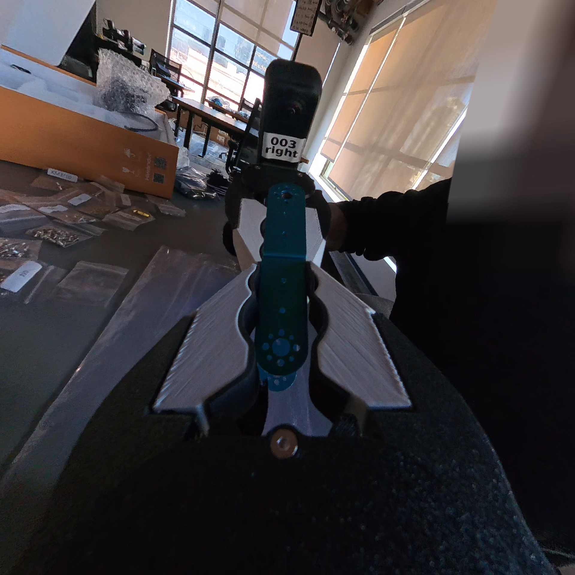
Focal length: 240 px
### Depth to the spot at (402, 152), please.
The spot at (402, 152) sits about 266.4 centimeters away.

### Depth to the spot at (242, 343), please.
The spot at (242, 343) sits about 8.0 centimeters away.

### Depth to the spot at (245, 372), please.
The spot at (245, 372) sits about 7.1 centimeters away.

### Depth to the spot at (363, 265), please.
The spot at (363, 265) sits about 264.6 centimeters away.

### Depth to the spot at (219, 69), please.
The spot at (219, 69) sits about 469.7 centimeters away.

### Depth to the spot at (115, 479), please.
The spot at (115, 479) sits about 4.9 centimeters away.

